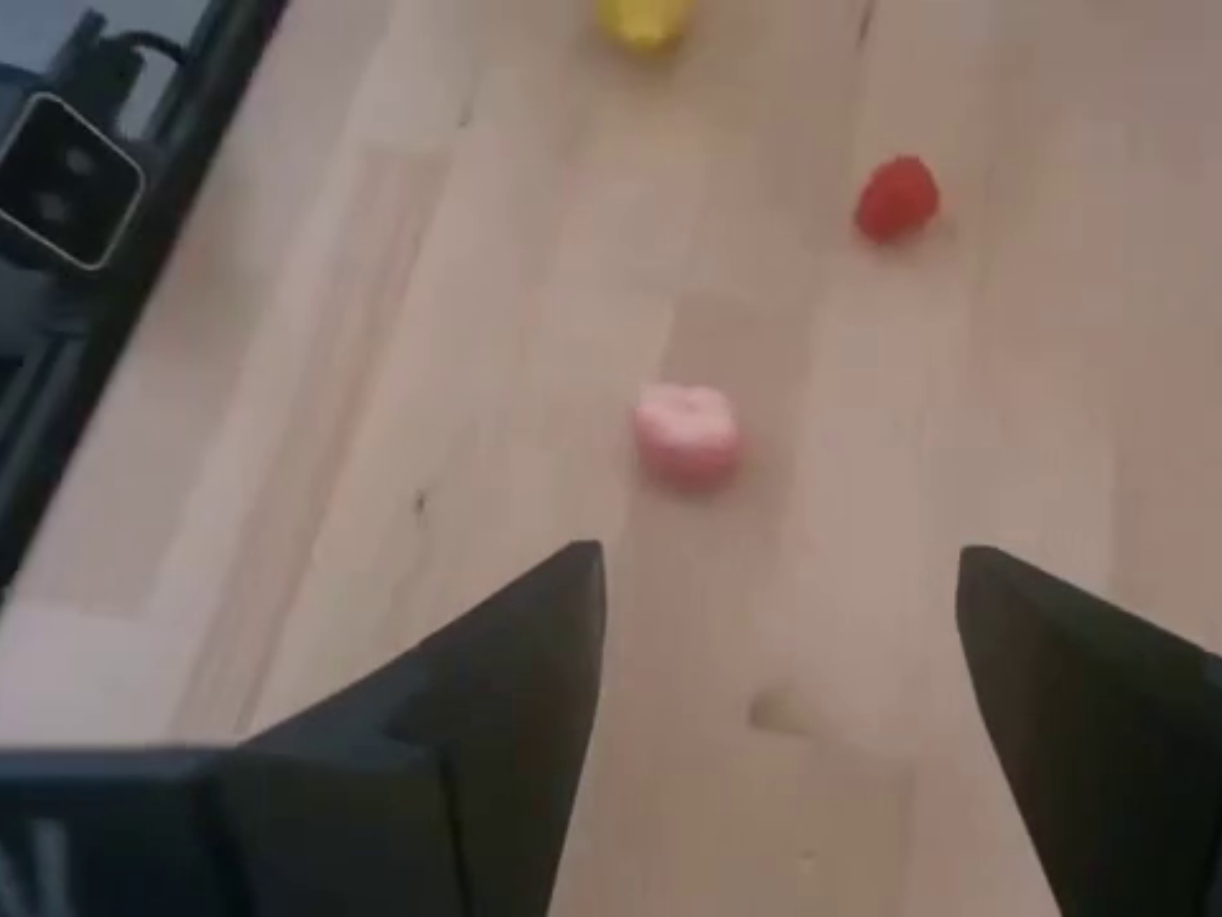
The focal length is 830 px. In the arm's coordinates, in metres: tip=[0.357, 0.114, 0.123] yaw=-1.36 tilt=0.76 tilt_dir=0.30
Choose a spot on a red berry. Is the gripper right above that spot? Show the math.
Red berry: at (899, 205)
Spot straight below the gripper: (792, 700)
Gap right in the image ≈ 0.039 m
Gap up in the image ≈ 0.150 m
Image right, in the arm's axes = (cos(yaw), sin(yaw)) = (cos(-1.36), sin(-1.36)) = (0.209, -0.978)
Image up, in the arm's axes = (-sin(yaw), cos(yaw)) = (0.978, 0.209)
Move = gap right · image right + gap up · image up = 0.039 · (0.209, -0.978) + 0.150 · (0.978, 0.209) = (0.155, -0.007) m
Goal = tip + move = (0.357, 0.114) + (0.155, -0.007) = (0.512, 0.107) m
Length of the move = √(0.155² + (-0.007)²) = 0.155 m
Lined up (within 0.02 m)? 0.155 ≥ 0.02, so no
